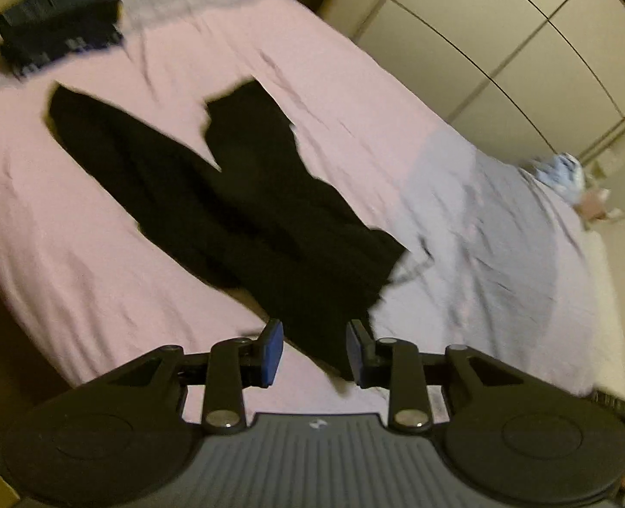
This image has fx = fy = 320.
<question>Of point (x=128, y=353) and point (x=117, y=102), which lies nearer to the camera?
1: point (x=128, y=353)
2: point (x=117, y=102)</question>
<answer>1</answer>
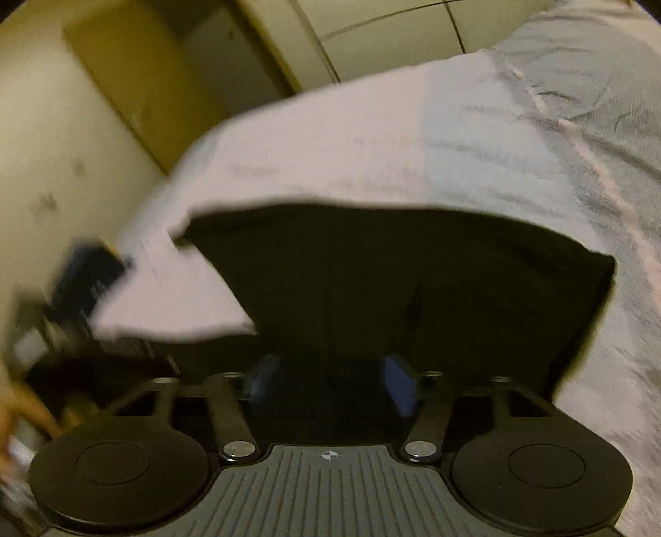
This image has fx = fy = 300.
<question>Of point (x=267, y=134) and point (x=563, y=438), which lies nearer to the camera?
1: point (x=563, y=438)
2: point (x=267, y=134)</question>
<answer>1</answer>
